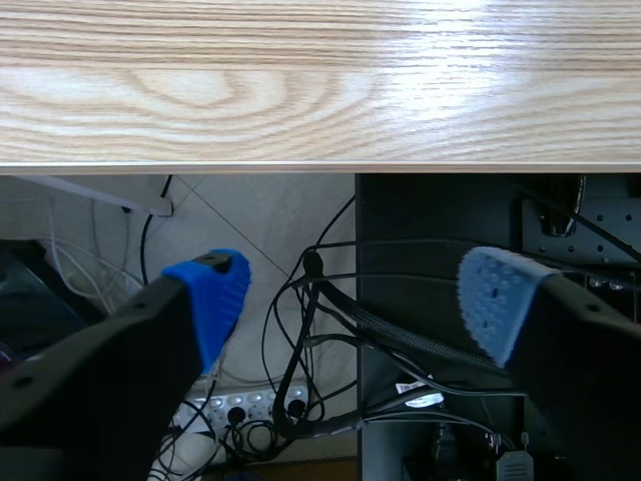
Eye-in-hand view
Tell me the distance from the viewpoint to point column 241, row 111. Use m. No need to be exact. Roughly 0.15 metres
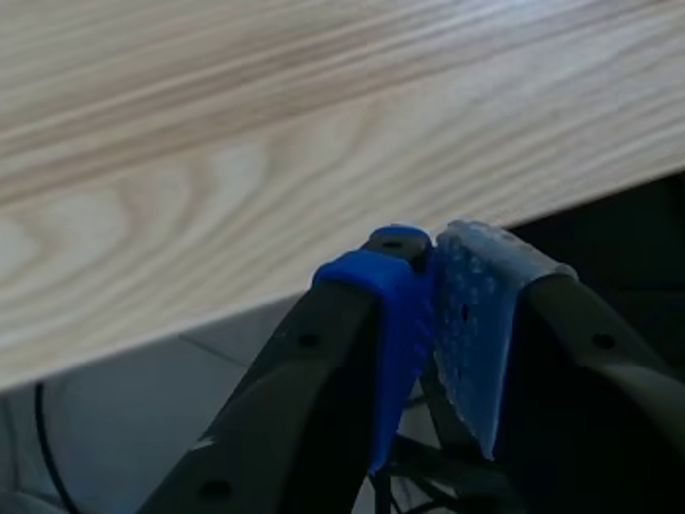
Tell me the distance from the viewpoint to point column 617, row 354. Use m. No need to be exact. Roughly 0.09 metres
